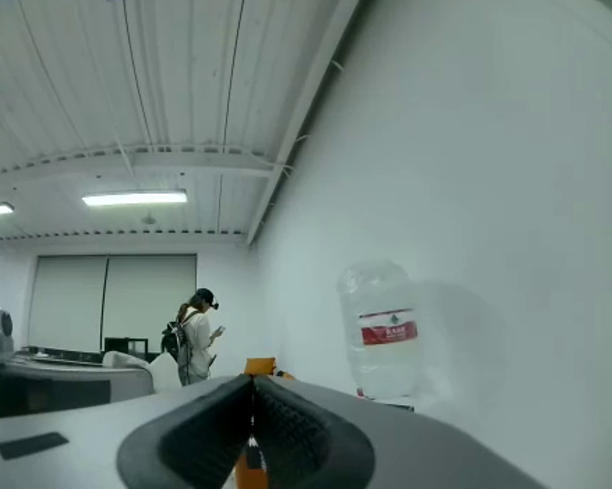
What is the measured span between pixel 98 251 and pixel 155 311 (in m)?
1.556

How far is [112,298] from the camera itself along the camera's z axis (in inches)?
97.99

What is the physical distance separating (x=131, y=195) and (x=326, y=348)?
2251 mm

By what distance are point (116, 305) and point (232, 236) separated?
2.377 m

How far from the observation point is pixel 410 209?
878mm

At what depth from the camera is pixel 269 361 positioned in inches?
89.80

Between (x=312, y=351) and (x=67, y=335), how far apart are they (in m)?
4.019

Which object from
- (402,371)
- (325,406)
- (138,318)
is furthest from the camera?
(138,318)

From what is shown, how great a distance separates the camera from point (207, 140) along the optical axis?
1.766 meters

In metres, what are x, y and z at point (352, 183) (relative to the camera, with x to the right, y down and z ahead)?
(0.276, -0.362, 1.260)

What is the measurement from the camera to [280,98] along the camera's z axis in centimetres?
157.8

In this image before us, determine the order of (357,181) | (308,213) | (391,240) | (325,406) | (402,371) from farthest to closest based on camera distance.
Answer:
(308,213)
(357,181)
(391,240)
(402,371)
(325,406)

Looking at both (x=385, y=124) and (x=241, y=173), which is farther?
(x=241, y=173)

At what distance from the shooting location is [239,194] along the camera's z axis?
264.1cm

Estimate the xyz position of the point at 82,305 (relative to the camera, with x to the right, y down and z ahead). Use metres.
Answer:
(-3.699, 0.953, 2.207)

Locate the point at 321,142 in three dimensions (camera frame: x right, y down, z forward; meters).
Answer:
(0.137, -0.787, 1.601)

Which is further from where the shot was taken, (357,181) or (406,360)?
(357,181)

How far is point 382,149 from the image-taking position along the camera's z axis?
3.363 feet

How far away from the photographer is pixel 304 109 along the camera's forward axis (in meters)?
1.521

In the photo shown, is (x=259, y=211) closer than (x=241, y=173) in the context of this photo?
No

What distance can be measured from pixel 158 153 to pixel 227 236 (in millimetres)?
2021

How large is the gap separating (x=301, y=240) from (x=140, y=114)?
5.886ft

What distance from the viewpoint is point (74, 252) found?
2.339m
